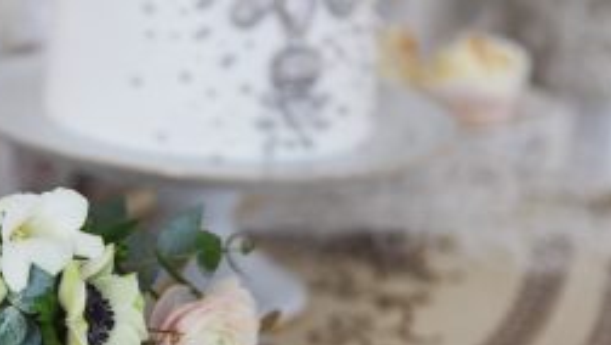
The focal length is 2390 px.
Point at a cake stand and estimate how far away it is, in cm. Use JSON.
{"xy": [202, 176], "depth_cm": 129.7}
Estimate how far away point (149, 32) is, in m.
1.300
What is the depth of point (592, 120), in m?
2.015
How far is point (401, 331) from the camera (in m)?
1.466
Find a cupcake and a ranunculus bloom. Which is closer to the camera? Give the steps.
Cupcake: pixel (478, 78), depth ≈ 178.0 cm
Ranunculus bloom: pixel (207, 341), depth ≈ 105.4 cm
Depths: 105.4 < 178.0
Answer: ranunculus bloom
